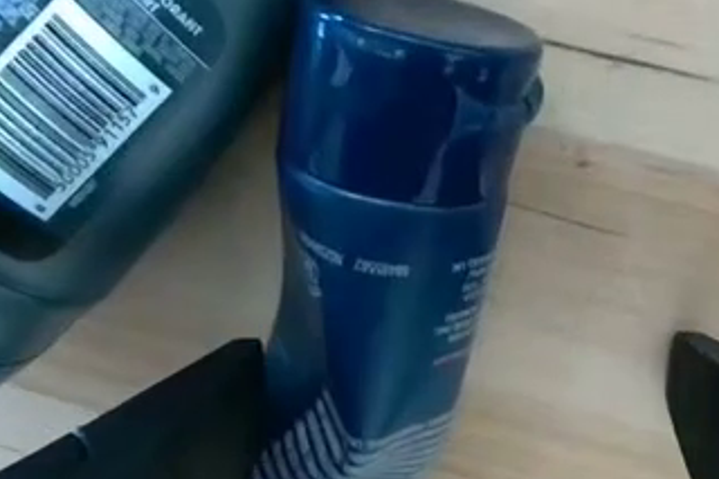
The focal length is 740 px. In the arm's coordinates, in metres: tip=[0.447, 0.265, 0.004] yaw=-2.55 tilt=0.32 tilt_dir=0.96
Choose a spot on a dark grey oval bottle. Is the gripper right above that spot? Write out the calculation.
Dark grey oval bottle: at (12, 120)
Where the gripper would land: (494, 346)
Offset right in the image ≈ -0.050 m
Offset up in the image ≈ 0.042 m
Image right, in the arm's axes = (cos(yaw), sin(yaw)) = (cos(-2.55), sin(-2.55)) = (-0.830, -0.558)
Image up, in the arm's axes = (-sin(yaw), cos(yaw)) = (0.558, -0.830)
Move = offset right · image right + offset up · image up = -0.050 · (-0.830, -0.558) + 0.042 · (0.558, -0.830) = (0.065, -0.007) m
New position = tip + move = (0.447, 0.265) + (0.065, -0.007) = (0.512, 0.258) m
Length of the move = √(0.065² + (-0.007)²) = 0.065 m
Lined up (within 0.02 m)? 0.065 ≥ 0.02, so no
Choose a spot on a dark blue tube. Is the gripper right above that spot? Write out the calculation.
Dark blue tube: at (380, 279)
Where the gripper would land: (494, 346)
Offset right in the image ≈ -0.009 m
Offset up in the image ≈ 0.025 m
Image right, in the arm's axes = (cos(yaw), sin(yaw)) = (cos(-2.55), sin(-2.55)) = (-0.830, -0.558)
Image up, in the arm's axes = (-sin(yaw), cos(yaw)) = (0.558, -0.830)
Move = offset right · image right + offset up · image up = -0.009 · (-0.830, -0.558) + 0.025 · (0.558, -0.830) = (0.021, -0.016) m
New position = tip + move = (0.447, 0.265) + (0.021, -0.016) = (0.468, 0.249) m
Length of the move = √(0.021² + (-0.016)²) = 0.026 m
Lined up (within 0.02 m)? 0.026 ≥ 0.02, so no
